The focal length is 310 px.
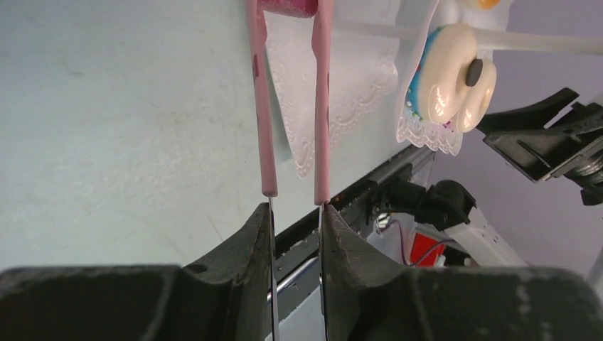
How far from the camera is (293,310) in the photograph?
1.501 feet

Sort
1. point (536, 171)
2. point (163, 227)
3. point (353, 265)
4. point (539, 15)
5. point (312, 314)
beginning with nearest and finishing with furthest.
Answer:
point (353, 265), point (163, 227), point (536, 171), point (312, 314), point (539, 15)

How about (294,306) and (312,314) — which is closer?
(294,306)

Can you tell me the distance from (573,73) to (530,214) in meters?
0.346

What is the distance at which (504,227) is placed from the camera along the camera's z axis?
827 millimetres

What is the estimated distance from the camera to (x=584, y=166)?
14.06 inches

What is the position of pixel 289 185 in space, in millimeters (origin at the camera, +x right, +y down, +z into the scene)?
(-17, 17, 363)

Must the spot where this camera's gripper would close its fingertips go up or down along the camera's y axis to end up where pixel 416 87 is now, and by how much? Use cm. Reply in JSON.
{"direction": "up", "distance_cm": 7.4}

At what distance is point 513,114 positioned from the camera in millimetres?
390

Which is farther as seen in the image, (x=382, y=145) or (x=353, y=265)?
(x=382, y=145)

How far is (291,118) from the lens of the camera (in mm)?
317

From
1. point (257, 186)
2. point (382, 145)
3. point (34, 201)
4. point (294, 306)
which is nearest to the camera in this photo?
point (34, 201)

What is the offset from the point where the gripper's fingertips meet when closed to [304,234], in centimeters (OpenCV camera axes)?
(0.4, 6.9, 27.6)

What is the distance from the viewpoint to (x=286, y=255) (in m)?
0.401

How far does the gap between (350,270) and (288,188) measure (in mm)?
294

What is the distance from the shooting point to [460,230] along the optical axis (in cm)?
54.4

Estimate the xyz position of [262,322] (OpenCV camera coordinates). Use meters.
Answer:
(-0.013, 0.046, 0.093)

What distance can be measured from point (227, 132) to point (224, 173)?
0.125 ft

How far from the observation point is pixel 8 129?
0.154 meters

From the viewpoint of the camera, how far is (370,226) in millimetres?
609

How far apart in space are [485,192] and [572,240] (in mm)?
216

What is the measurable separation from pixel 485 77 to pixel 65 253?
343 mm

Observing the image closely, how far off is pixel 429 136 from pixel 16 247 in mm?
296

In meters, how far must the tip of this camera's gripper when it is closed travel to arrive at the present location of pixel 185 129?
0.130

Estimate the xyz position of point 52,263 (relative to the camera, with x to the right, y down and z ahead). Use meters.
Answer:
(-0.155, 0.057, 0.187)

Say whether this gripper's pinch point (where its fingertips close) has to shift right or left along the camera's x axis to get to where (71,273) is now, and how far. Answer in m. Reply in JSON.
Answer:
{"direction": "left", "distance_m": 0.023}

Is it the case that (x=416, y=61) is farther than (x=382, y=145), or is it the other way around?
(x=382, y=145)
